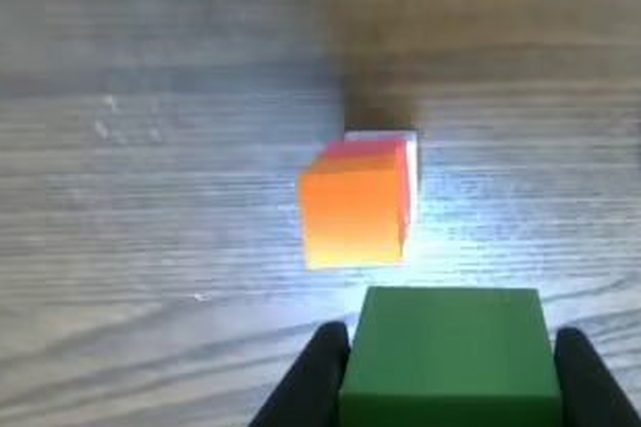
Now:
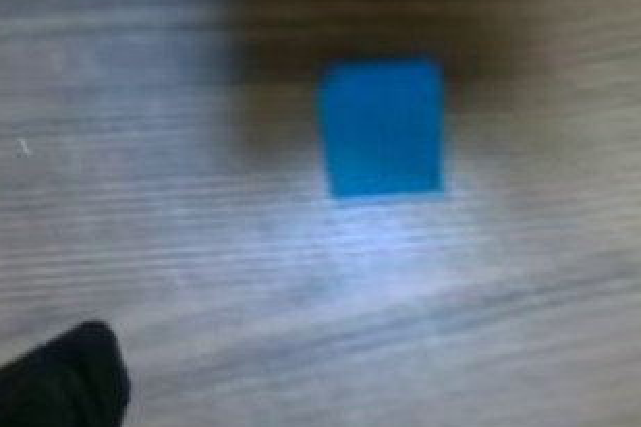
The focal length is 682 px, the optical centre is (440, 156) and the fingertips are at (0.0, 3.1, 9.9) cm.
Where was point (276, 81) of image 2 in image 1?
[630, 129]
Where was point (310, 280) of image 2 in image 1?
[637, 274]
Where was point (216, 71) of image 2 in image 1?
[591, 122]
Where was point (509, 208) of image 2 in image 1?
out of view
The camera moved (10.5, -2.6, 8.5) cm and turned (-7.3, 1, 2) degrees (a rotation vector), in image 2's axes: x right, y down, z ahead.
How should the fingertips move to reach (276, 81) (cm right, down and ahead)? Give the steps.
In image 1: (630, 129)
Lens distortion: small
Without the rotation = (630, 129) rotated by (7.3, -1, -2) degrees = (617, 35)
Shift in x = 617 - 276 = 341 px
Pixels from centre = 617 - 440 = 177 px
Depth = (focal length * move right - pixels from centre * move ahead) / shift = (682 * 10.5 - 177 * 8.5) / 341 = (7161 - 1504.5) / 341 = 5656.5 / 341 = 16.6 cm
Right of the camera = (x - centre x) * depth / focal length = (276 - 440) * 16.6 / 682 = -4.0 cm
Down from the camera = (y - centre y) * depth / focal length = (81 - 156) * 16.6 / 682 = -1.8 cm
Offset = (right, down, depth) - fingertips = (-4.0, -1.8, 16.6) - (0.0, 3.1, 9.9) = (-4.0, -4.9, 6.7) cm
Would the fingertips close on that exact spot? no
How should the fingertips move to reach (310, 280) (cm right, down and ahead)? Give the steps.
In image 1: (637, 274)
Lens distortion: small
Without the rotation = (637, 274) rotated by (7.3, -1, -2) degrees = (624, 179)
Shift in x = 624 - 310 = 314 px
Pixels from centre = 624 - 440 = 184 px
Depth = (focal length * move right - pixels from centre * move ahead) / shift = (682 * 10.5 - 184 * 8.5) / 314 = (7161 - 1564) / 314 = 5597 / 314 = 17.8 cm
Right of the camera = (x - centre x) * depth / focal length = (310 - 440) * 17.8 / 682 = -3.4 cm
Down from the camera = (y - centre y) * depth / focal length = (280 - 156) * 17.8 / 682 = 3.2 cm
Offset = (right, down, depth) - fingertips = (-3.4, 3.2, 17.8) - (0.0, 3.1, 9.9) = (-3.4, 0.1, 7.9) cm
Would the fingertips close on that exact spot? no
